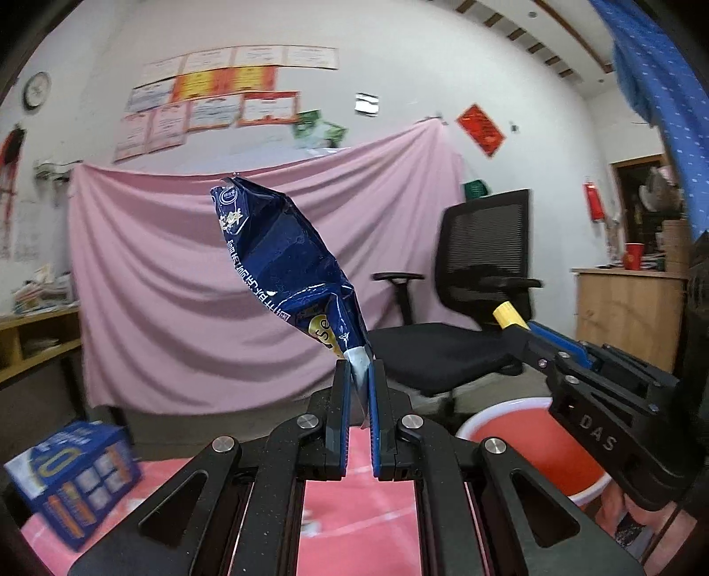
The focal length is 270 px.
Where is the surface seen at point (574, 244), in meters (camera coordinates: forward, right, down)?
(1.714, 1.846, -0.466)

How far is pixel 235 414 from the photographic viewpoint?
1.040 metres

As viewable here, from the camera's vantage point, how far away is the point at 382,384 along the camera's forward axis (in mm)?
97

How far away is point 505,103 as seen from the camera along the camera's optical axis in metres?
1.417

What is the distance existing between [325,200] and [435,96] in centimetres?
101.5

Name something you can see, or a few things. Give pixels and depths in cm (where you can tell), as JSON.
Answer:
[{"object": "pink checked tablecloth", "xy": [354, 522], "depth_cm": 19.8}, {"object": "crumpled dark blue snack bag", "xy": [288, 270], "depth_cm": 11.9}, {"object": "blue carton", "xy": [71, 478]}, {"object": "draped pink sheet", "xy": [177, 288], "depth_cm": 85.8}]

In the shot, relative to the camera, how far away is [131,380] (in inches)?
30.34

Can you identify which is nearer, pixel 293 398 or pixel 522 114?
pixel 293 398

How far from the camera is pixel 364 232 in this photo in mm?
1104

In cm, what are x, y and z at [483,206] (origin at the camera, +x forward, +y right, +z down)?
(89.3, 47.7, -34.8)

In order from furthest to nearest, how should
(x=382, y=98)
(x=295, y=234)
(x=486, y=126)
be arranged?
(x=486, y=126)
(x=382, y=98)
(x=295, y=234)

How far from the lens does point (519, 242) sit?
2.374ft

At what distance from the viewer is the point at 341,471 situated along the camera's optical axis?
0.209ft

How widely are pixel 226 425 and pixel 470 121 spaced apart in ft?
6.978

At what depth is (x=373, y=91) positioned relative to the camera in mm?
1116

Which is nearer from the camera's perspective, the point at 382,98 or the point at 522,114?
the point at 382,98

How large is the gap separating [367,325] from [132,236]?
104.2 cm

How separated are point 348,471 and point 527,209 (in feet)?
2.738
